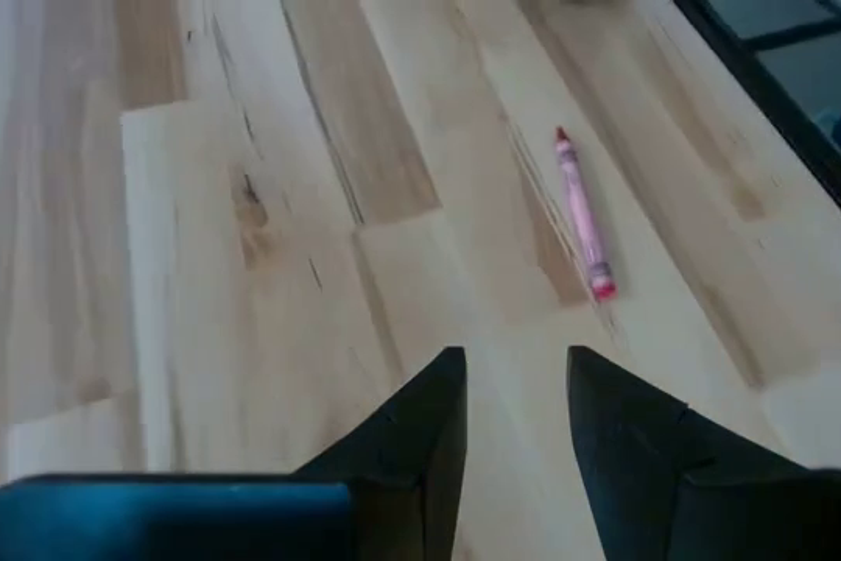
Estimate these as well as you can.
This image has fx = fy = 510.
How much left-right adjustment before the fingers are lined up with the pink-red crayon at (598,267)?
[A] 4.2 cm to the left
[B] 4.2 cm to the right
B
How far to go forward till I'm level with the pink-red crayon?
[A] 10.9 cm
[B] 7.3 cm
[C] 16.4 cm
A
